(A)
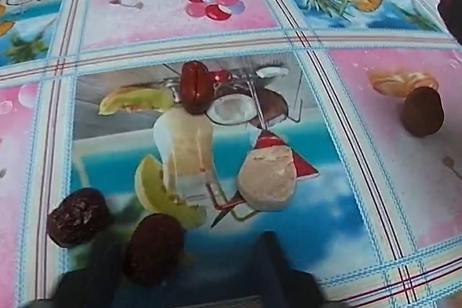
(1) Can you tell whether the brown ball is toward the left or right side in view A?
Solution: Right.
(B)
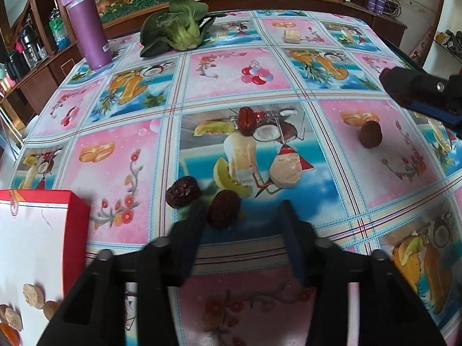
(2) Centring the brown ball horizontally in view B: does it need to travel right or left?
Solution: Left.
